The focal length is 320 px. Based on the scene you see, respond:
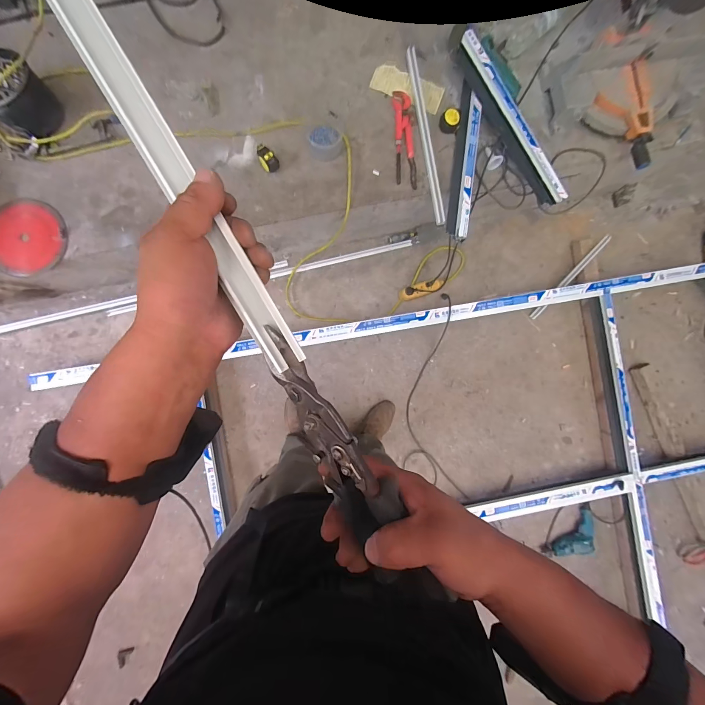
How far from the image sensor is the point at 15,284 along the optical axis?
3.334 ft

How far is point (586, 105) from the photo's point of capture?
2.903 ft

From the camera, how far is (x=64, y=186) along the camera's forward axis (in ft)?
3.072

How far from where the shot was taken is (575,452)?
3.859ft

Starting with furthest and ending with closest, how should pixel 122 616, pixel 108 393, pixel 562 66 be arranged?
pixel 122 616
pixel 562 66
pixel 108 393

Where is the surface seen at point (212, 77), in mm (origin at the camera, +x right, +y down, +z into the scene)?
(-408, -804, 921)

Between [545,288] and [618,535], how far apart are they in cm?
90.7

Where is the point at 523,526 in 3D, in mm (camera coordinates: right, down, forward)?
(654, 667, 1209)

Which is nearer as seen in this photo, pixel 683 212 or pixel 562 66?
pixel 562 66

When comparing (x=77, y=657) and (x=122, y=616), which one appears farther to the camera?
(x=122, y=616)

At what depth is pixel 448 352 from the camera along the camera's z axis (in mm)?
1241

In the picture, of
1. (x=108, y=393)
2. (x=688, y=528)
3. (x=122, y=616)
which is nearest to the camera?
(x=108, y=393)

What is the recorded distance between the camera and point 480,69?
0.840m

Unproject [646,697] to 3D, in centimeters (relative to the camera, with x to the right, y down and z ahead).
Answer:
(19.0, 22.3, 20.4)

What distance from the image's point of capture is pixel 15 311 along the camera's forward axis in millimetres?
1190

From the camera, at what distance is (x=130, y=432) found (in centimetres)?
20.6

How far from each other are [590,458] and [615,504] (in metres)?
0.174

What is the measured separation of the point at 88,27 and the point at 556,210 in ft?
4.329

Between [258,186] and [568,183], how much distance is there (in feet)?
3.221

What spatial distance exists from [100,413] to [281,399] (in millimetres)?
1035

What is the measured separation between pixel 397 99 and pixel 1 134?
1129 mm

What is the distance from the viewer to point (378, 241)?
1238mm

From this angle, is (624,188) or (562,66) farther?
(624,188)
